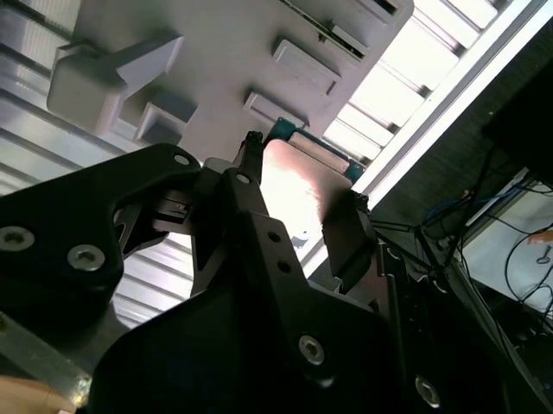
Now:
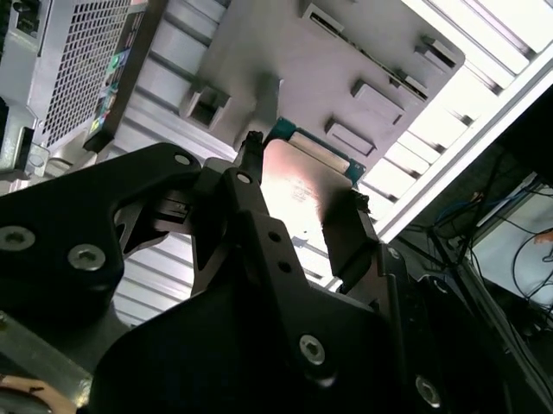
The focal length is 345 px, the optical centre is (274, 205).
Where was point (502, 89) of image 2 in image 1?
[465, 49]
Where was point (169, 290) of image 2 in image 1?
hidden
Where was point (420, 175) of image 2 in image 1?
[371, 161]
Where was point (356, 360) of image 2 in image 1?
on the gripper
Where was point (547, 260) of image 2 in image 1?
[541, 262]
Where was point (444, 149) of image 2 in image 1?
[398, 128]
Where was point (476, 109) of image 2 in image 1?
[434, 76]
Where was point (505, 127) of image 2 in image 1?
[471, 99]
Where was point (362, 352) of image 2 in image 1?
on the gripper
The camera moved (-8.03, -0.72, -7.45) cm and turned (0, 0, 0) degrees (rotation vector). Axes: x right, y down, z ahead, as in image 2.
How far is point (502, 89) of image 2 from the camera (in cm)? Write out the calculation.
Same point in image 1: (465, 49)
Lens distortion: small
With the camera's turn undone = (465, 49) rotated by (0, 0, 0) degrees = (465, 49)
Disparity in y = 49 - 89 = -40 px
Pixels from centre = 49 - 205 = -156 px
Depth = (focal length * move down - pixels from centre * move ahead) / disparity = (345 * (-0.72) - (-156) * (-7.45)) / (-40) = (-248.4 - 1162.2) / (-40) = -1410.6 / (-40) = 35.3 cm
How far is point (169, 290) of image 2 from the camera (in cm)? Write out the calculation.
Same point in image 1: hidden, so can't triangulate
Depth by eye: about 52.6 cm
